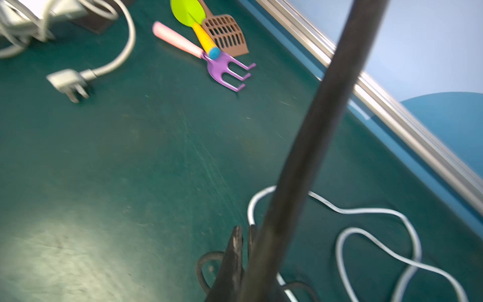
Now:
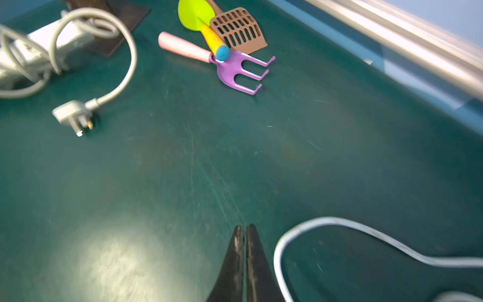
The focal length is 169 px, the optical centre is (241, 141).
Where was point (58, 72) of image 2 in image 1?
[43, 39]
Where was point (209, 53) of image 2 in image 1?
[201, 50]
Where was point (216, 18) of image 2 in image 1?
[208, 20]
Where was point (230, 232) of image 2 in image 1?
[216, 194]
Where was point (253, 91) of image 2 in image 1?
[237, 89]
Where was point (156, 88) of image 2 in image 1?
[150, 72]
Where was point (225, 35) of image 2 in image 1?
[215, 37]
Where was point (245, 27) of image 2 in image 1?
[232, 34]
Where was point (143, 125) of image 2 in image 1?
[138, 104]
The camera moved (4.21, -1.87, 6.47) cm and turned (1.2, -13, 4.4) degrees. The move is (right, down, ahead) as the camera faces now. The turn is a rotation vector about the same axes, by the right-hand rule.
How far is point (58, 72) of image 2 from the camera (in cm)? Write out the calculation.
In image 1: (43, 39)
Lens distortion: small, but non-square pixels can throw off triangulation
Estimated depth ~ 28.7 cm
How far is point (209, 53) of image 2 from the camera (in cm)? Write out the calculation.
In image 1: (201, 50)
Lens distortion: small, but non-square pixels can throw off triangulation
Estimated depth ~ 30.3 cm
